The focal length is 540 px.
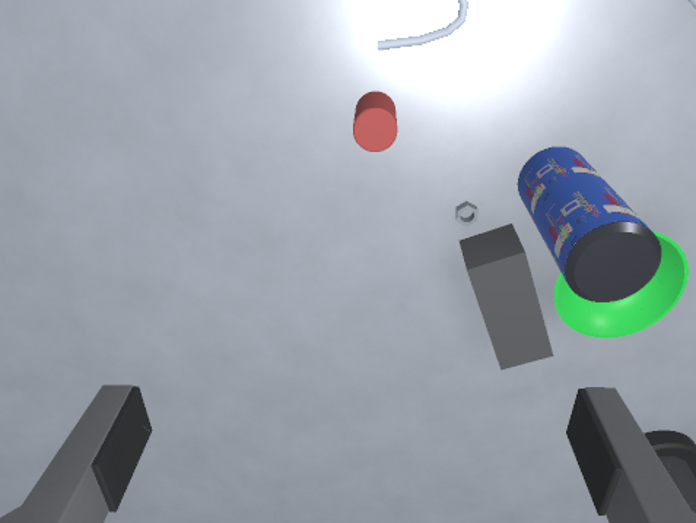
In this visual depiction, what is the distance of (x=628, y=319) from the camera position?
459mm

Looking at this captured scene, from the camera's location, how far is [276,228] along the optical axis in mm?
449

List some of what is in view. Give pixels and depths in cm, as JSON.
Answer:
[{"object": "cylinder", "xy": [375, 121], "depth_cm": 35.4}, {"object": "bowl", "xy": [632, 307], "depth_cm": 45.9}, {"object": "can", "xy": [587, 227], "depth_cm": 29.9}, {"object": "block", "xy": [507, 295], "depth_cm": 41.5}]

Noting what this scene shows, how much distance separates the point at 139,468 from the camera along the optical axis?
61.1cm

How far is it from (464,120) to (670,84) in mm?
143

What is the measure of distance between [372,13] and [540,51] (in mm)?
117

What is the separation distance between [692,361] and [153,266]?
50.1 cm

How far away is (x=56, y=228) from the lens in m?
0.460

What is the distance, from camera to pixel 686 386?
1.685 feet

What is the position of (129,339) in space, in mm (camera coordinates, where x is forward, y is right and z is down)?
(517, -207, 74)

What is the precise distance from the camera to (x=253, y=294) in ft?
1.586

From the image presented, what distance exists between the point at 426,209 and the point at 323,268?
0.102 metres

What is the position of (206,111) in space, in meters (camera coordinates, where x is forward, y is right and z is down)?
(0.404, -0.104, -0.109)

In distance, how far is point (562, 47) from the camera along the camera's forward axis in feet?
1.210

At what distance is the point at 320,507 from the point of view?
63.3 cm
